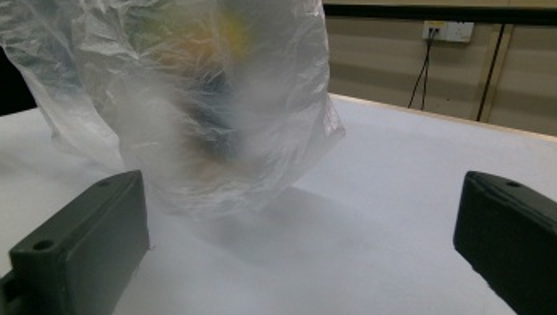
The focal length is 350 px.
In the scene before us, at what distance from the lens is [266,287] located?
0.747 feet

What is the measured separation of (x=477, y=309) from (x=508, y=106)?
130.4 cm

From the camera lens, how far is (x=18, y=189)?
33.9cm

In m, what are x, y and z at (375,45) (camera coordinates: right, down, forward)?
(0.414, -0.481, 1.511)

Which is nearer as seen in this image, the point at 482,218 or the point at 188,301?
the point at 482,218

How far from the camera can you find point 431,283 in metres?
0.227

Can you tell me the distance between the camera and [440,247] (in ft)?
0.843

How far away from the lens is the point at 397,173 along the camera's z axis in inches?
13.80

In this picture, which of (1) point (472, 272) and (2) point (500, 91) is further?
(2) point (500, 91)

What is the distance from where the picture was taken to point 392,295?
22.0 cm

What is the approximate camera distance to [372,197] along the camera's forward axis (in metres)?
0.315

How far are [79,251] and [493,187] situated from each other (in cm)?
9.0

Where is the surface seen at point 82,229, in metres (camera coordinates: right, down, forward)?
(-0.038, 0.014, 0.065)

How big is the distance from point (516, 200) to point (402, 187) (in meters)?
0.259

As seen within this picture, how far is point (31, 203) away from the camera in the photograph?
1.037ft

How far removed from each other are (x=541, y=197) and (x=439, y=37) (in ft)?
4.868

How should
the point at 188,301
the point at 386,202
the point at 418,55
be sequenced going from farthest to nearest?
the point at 418,55, the point at 386,202, the point at 188,301

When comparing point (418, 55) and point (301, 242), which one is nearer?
point (301, 242)

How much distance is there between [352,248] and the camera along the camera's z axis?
0.847ft

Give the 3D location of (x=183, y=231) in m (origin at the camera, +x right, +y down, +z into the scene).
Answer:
(-0.078, 0.060, 0.279)

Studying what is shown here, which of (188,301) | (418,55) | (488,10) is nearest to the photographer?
(188,301)

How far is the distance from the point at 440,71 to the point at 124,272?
5.068 ft

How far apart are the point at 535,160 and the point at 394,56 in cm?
123.1
